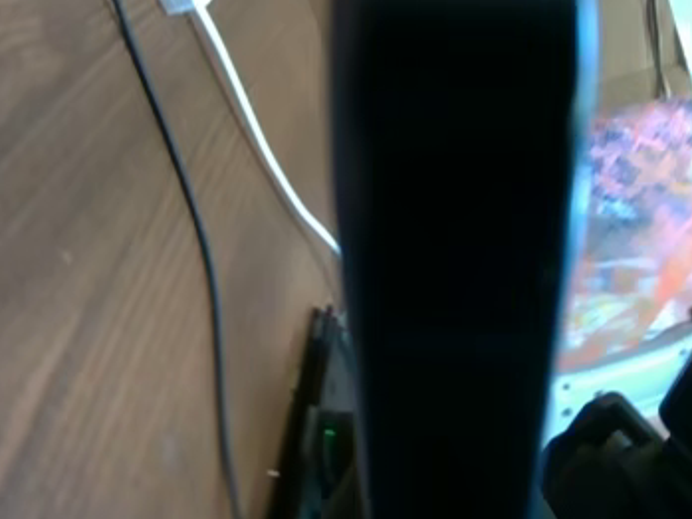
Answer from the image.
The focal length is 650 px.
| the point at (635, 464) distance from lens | 19 centimeters |
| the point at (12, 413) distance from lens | 29 centimeters |
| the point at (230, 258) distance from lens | 48 centimeters |
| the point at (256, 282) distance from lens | 51 centimeters |
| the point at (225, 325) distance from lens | 46 centimeters |
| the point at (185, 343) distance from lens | 41 centimeters |
